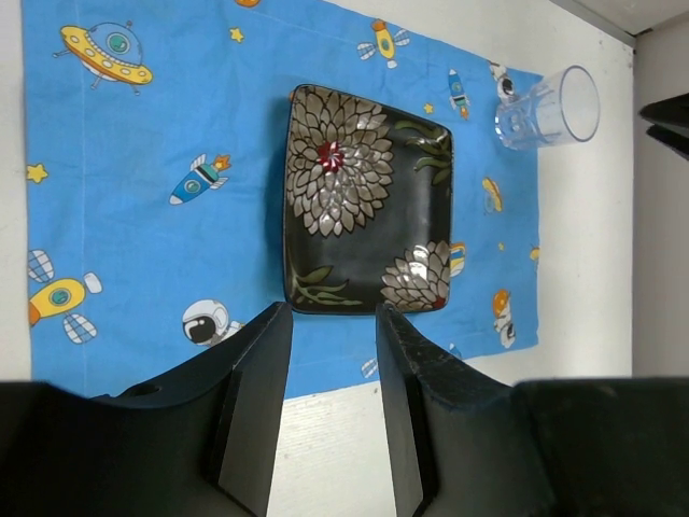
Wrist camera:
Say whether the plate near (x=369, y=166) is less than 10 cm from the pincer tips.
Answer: no
